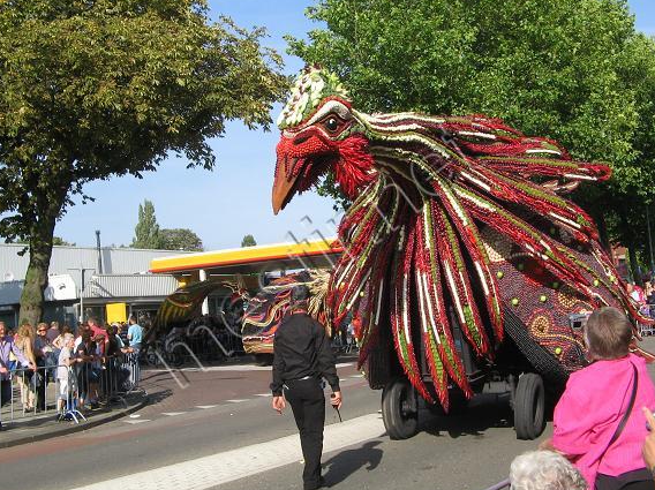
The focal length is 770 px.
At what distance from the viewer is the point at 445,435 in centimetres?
926

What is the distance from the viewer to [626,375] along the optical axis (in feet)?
12.0

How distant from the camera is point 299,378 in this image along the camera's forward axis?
6768 millimetres

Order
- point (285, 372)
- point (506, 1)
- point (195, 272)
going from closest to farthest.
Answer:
1. point (285, 372)
2. point (506, 1)
3. point (195, 272)

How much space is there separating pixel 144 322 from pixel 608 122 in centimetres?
1883

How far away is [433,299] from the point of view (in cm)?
775

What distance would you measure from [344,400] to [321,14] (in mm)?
14723

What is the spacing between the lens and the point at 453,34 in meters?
21.1

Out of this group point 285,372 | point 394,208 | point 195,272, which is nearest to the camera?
point 285,372

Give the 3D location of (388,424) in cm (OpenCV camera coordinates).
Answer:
(69, 207, 887)

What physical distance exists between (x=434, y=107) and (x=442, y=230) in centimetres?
1471

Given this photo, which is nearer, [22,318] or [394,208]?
[394,208]

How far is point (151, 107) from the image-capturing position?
18.3 meters

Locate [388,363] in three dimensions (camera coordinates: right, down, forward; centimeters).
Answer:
(69, 136, 883)

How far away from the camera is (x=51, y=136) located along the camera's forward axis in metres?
18.7

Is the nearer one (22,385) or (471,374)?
(471,374)

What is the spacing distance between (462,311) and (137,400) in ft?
35.6

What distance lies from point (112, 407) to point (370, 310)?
29.2 ft

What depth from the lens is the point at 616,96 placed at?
2435cm

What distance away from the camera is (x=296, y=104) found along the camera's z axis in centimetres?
738

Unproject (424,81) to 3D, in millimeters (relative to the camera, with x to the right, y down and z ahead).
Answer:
(2675, -4497, 21297)

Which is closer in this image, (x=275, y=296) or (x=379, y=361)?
(x=379, y=361)

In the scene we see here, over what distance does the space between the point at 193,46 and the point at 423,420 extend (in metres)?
12.5
